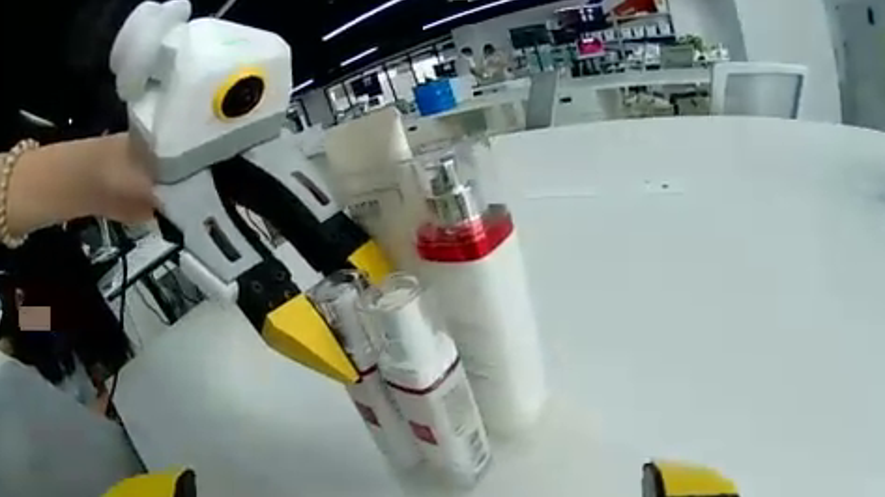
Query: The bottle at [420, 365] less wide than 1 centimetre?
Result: No.
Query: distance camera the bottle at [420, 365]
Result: It's roughly 6.1 inches from the lens.
